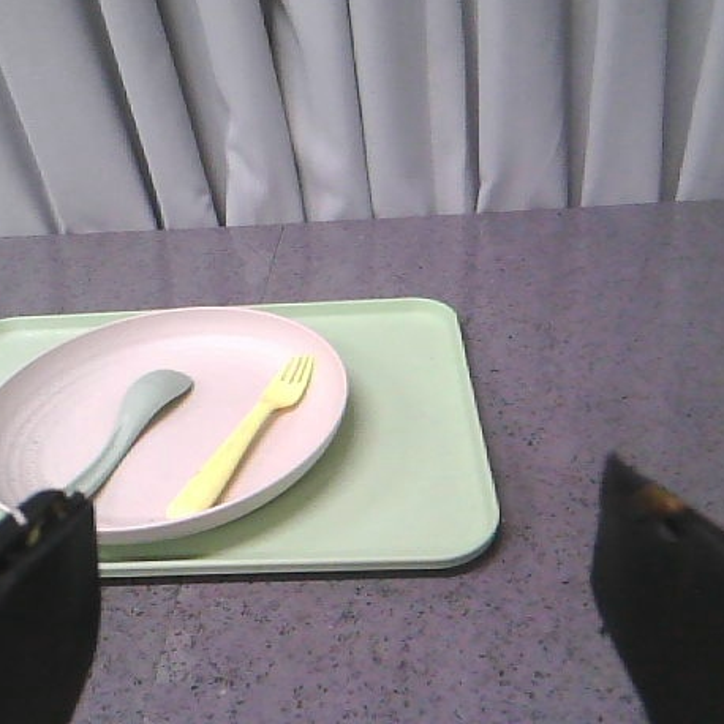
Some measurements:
Input: Where does the grey-green spoon at (155,388) sit laterally compared with the fingertips (centimetres)? Digits only. Count right as positive.
Output: -11.5
